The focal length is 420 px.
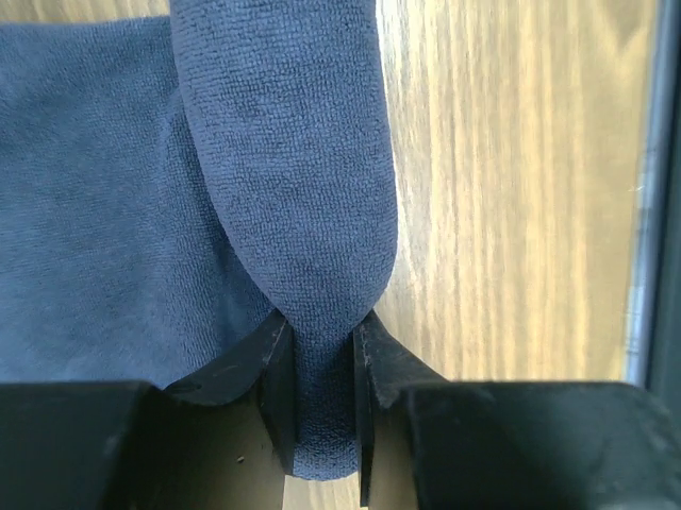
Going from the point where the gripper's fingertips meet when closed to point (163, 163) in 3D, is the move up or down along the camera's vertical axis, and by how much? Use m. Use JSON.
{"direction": "up", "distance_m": 0.048}

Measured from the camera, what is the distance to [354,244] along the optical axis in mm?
113

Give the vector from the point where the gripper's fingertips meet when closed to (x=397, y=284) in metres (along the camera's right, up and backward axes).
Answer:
(0.028, 0.007, -0.024)

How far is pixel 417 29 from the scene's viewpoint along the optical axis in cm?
15.1

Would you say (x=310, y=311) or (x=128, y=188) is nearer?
(x=310, y=311)

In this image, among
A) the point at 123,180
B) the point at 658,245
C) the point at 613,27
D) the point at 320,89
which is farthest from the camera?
the point at 658,245

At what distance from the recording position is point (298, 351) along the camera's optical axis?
0.377 ft

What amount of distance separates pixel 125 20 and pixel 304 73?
70 mm

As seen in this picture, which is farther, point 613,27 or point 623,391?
point 613,27

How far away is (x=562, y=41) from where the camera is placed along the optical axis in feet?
0.539

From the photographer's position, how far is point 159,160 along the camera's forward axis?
0.447ft

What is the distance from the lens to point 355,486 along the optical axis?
193 mm

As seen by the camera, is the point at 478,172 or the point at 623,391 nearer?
the point at 623,391

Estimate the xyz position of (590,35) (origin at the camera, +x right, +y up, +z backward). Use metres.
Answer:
(0.100, 0.091, -0.166)

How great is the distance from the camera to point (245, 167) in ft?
0.354

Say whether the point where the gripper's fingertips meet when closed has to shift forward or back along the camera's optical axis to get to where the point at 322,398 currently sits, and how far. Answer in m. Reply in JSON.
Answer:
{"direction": "back", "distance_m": 0.029}

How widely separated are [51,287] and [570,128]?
0.687ft

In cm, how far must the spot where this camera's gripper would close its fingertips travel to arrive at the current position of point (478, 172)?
8.3

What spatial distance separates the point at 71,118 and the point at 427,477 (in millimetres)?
149

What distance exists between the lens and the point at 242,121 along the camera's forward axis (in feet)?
0.344

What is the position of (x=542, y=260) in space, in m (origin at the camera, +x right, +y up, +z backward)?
(0.089, 0.000, -0.187)

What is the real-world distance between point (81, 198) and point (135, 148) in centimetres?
2.4

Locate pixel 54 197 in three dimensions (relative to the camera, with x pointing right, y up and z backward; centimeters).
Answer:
(-9.4, 2.1, -13.5)

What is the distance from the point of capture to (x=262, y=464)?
73mm

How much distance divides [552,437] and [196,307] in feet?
0.434

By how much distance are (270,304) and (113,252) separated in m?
0.057

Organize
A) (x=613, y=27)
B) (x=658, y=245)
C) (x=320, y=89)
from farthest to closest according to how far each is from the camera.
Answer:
(x=658, y=245), (x=613, y=27), (x=320, y=89)
